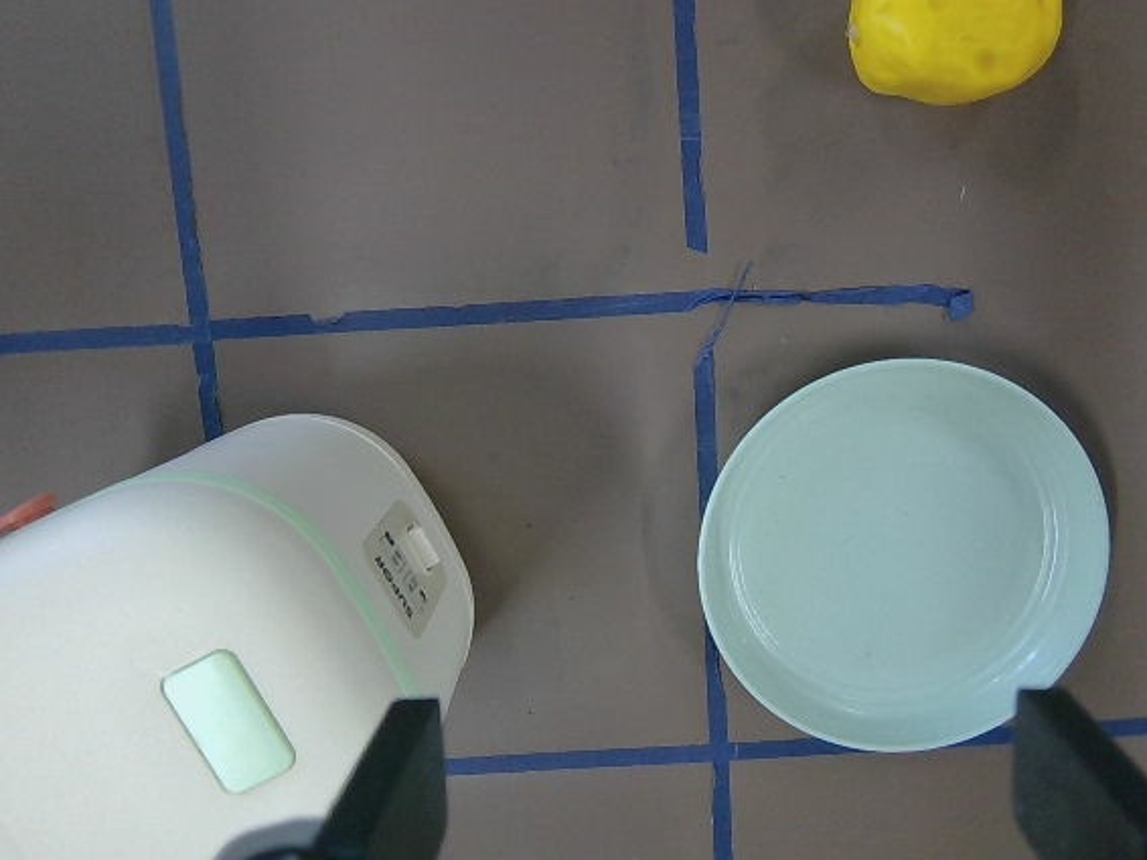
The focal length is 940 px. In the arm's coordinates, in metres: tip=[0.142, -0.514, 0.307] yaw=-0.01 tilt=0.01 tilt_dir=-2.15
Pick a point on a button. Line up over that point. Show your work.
Button: pixel (416, 540)
Going straight down, the gripper lands at: (682, 426)
Error right in the image: about -0.116 m
Error up in the image: about -0.035 m
Image right, in the arm's axes = (cos(yaw), sin(yaw)) = (cos(-0.01), sin(-0.01)) = (1.000, -0.010)
Image up, in the arm's axes = (-sin(yaw), cos(yaw)) = (0.010, 1.000)
Move = error right * image right + error up * image up = -0.116 * (1.000, -0.010) + (-0.035) * (0.010, 1.000) = (-0.116, -0.034) m
Goal = tip + move = (0.142, -0.514) + (-0.116, -0.034) = (0.026, -0.548) m
Length of the move = sqrt((-0.116)^2 + (-0.034)^2) = 0.121 m
Lined up before the move (within 0.02 m)? 0.121 >= 0.02, so no
